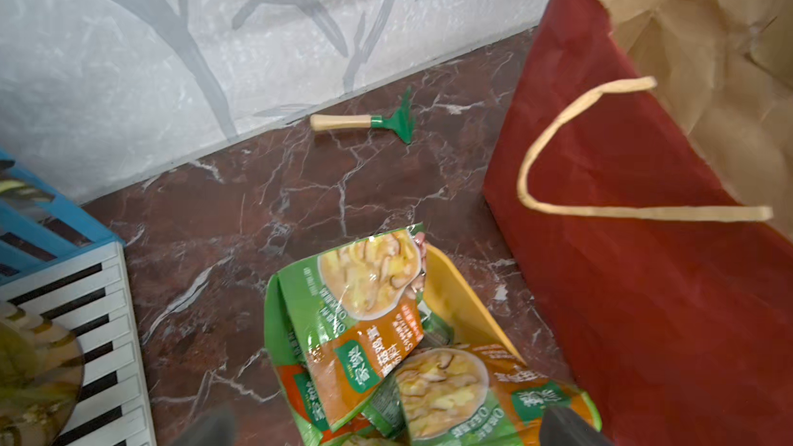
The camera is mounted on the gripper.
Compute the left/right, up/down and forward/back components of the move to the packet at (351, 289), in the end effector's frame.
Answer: left 2.9 cm; down 6.7 cm; forward 16.1 cm
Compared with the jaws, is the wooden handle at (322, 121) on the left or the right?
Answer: left
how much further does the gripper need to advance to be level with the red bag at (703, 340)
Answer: 9.4 cm
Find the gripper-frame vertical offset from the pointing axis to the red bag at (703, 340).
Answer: down 5.7 cm
